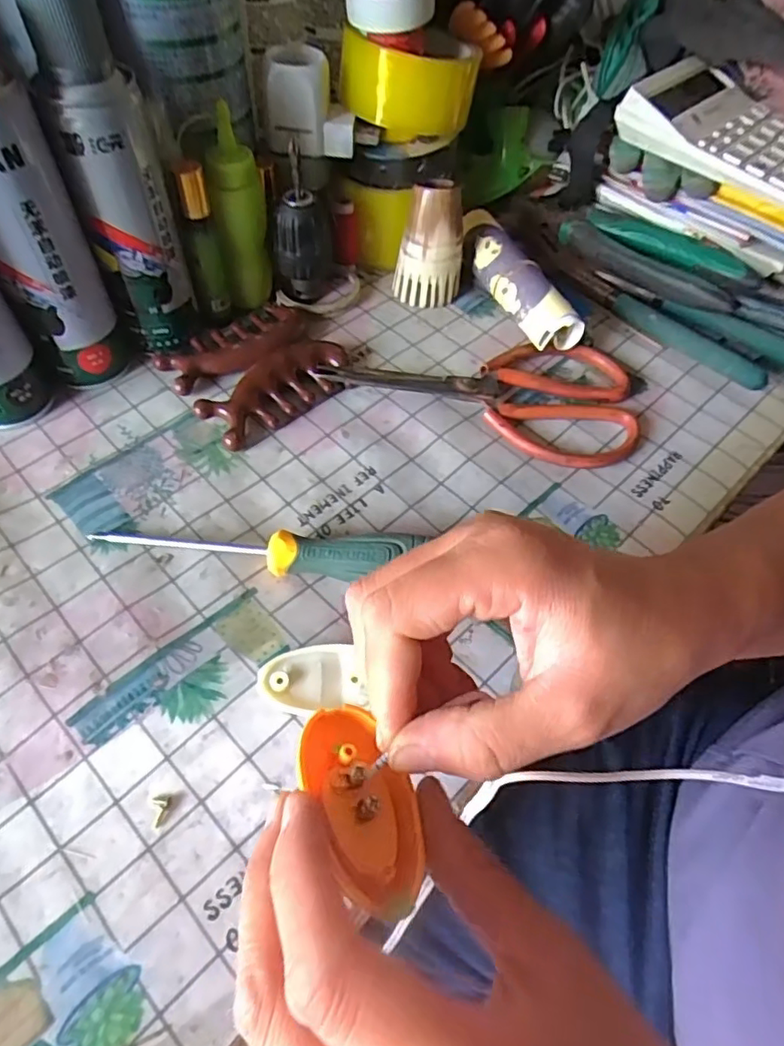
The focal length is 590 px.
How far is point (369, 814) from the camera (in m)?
0.17
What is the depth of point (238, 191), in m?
0.37
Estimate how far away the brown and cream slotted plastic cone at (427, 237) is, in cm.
42.1
